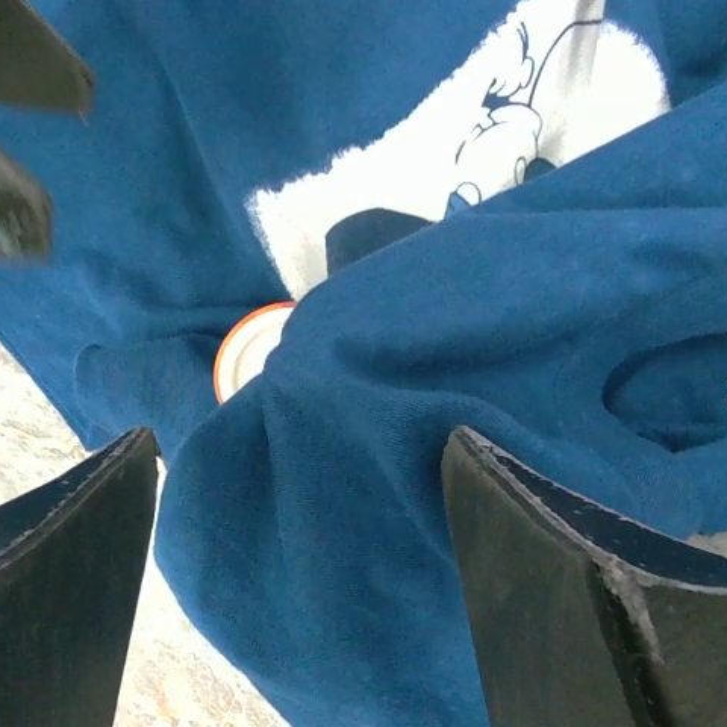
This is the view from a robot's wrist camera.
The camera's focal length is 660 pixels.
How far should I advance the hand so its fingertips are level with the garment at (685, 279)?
3.2 centimeters

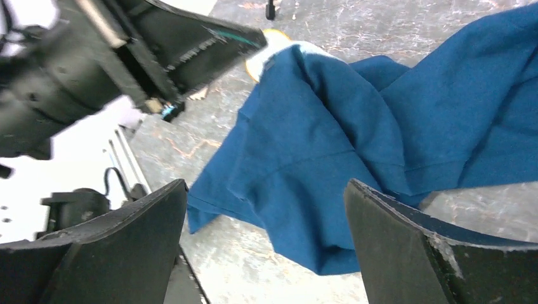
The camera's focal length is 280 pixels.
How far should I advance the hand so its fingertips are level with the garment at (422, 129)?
8.2 centimeters

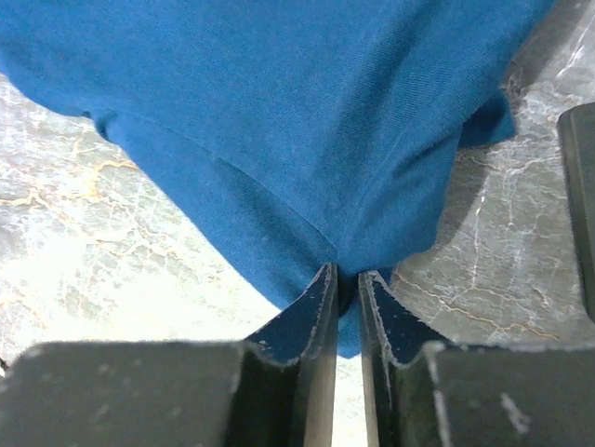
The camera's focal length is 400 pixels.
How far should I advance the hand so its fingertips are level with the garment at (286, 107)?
5.5 centimeters

